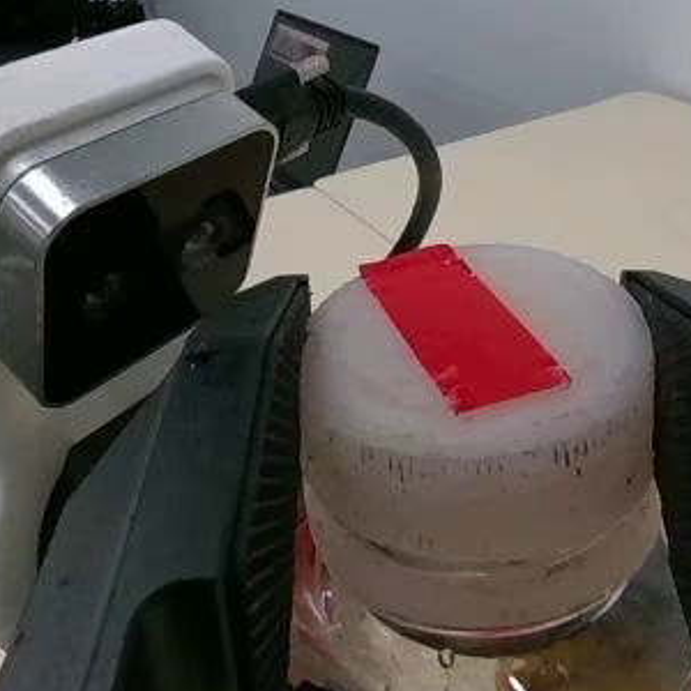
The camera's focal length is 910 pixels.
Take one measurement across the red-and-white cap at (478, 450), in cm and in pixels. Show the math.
Physical span ≈ 4.0 cm
Edge pixels: (472, 248), (485, 630)
Span in the image = √((485 − 472)² + (630 − 248)²) = 382 px
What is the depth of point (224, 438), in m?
0.067
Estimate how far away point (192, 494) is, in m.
0.062
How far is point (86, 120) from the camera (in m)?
0.118
